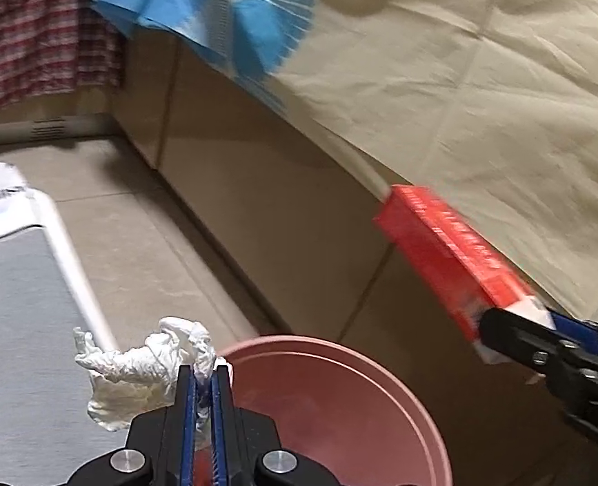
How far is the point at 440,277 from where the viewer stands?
0.685 feet

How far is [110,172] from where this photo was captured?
1059mm

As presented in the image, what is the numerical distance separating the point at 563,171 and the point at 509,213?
0.06m

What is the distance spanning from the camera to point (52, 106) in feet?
3.35

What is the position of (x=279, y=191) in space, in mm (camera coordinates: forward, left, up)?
(633, 28, 77)

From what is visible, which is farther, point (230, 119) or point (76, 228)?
point (76, 228)

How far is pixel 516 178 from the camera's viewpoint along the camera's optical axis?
31.6 centimetres

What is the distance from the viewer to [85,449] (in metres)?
0.20

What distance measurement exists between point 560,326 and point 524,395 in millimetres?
242

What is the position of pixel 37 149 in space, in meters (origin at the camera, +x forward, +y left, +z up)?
(1.047, 0.744, 0.290)

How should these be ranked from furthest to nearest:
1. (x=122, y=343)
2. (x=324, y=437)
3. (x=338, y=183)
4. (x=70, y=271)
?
(x=122, y=343) > (x=338, y=183) > (x=324, y=437) > (x=70, y=271)

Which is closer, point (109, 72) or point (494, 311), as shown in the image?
point (494, 311)

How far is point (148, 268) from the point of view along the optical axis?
815mm

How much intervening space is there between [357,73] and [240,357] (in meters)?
0.30

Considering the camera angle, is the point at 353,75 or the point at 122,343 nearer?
the point at 353,75

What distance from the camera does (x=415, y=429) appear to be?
370mm

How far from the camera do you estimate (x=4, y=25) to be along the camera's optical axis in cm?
76.9

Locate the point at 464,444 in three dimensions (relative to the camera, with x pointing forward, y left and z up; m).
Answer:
(0.433, -0.206, -0.226)

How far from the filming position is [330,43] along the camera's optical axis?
43.3 centimetres

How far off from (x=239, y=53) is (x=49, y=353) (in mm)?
459

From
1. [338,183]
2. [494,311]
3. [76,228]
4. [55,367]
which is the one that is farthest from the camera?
[76,228]

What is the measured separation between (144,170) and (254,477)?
1.16 meters

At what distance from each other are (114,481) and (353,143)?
0.41m
